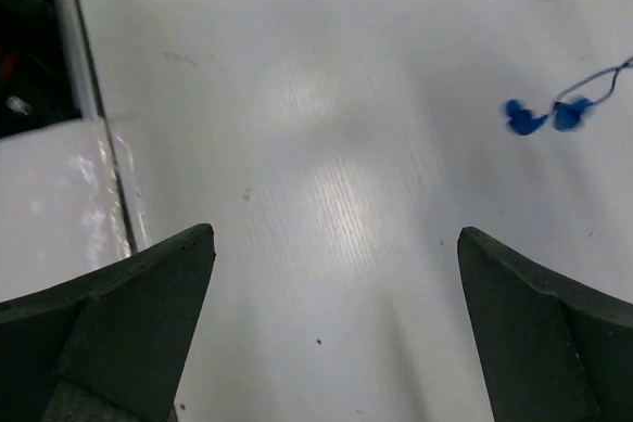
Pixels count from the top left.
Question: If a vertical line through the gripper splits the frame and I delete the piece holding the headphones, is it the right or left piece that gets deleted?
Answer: right

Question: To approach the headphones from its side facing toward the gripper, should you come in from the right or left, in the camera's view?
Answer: left

